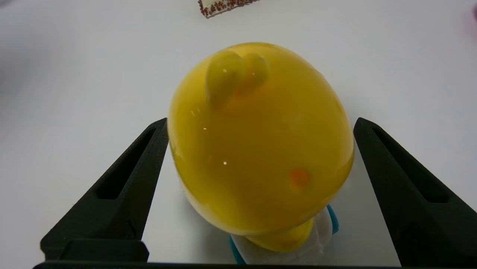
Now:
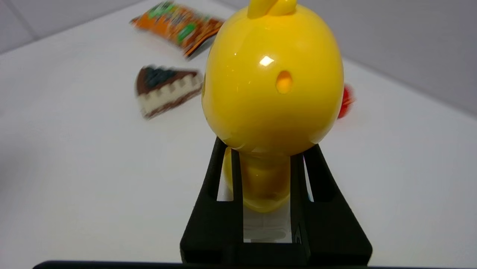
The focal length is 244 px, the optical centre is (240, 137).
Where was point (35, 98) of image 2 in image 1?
out of view
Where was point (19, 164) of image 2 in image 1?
[46, 59]
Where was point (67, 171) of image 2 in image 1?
[102, 76]
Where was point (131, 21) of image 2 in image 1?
out of view
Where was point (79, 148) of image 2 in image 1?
[118, 48]
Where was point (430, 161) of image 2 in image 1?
out of view
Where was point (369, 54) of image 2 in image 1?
out of view
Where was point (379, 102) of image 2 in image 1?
out of view
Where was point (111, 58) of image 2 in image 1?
out of view
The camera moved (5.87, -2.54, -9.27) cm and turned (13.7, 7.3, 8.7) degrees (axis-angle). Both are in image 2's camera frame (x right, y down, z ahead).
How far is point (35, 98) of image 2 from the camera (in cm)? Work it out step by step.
In image 1: out of view, so can't triangulate
Depth ~ 42.3 cm
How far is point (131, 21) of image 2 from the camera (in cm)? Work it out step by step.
In image 1: out of view, so can't triangulate
Depth ~ 60.5 cm
